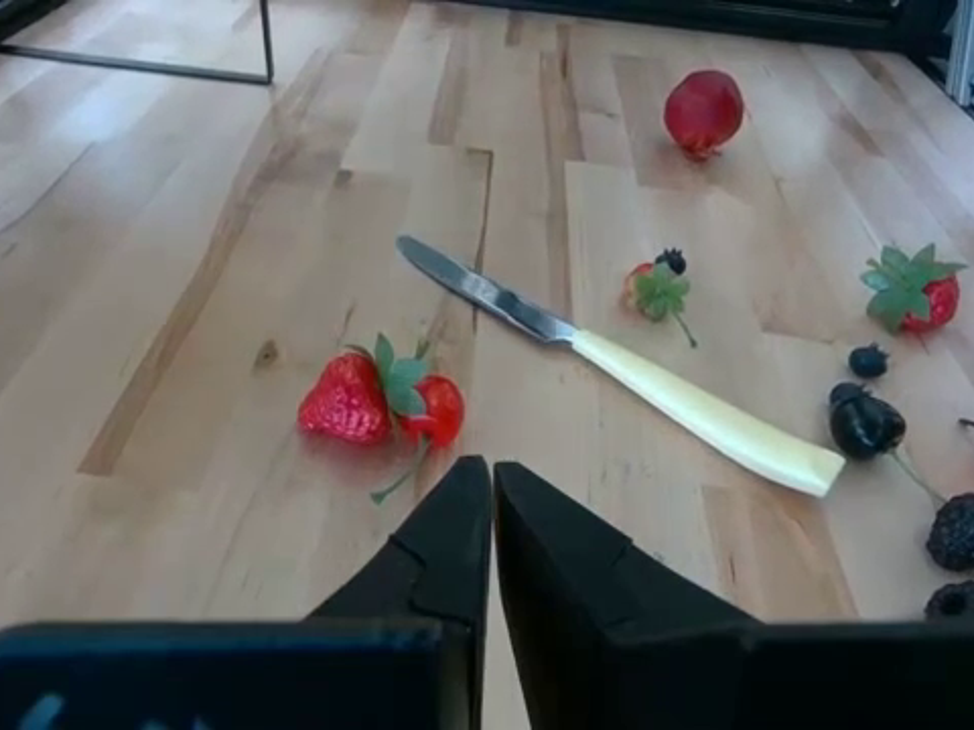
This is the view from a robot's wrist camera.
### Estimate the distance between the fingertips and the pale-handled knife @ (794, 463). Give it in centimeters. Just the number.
17.2

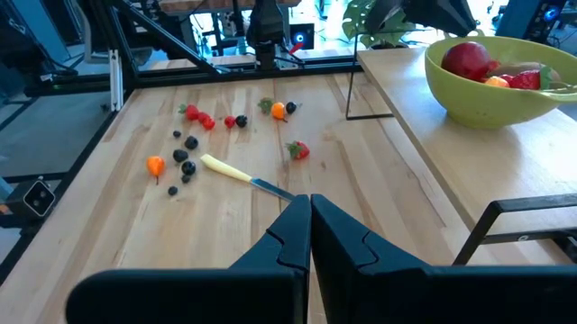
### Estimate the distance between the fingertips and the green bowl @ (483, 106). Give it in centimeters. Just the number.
26.1

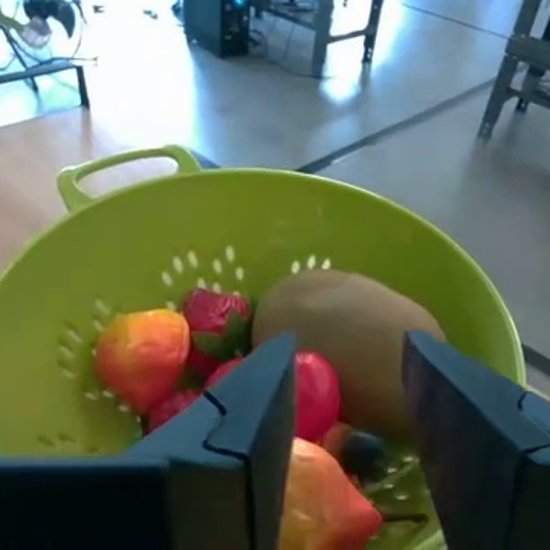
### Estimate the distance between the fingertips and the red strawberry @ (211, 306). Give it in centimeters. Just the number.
8.7

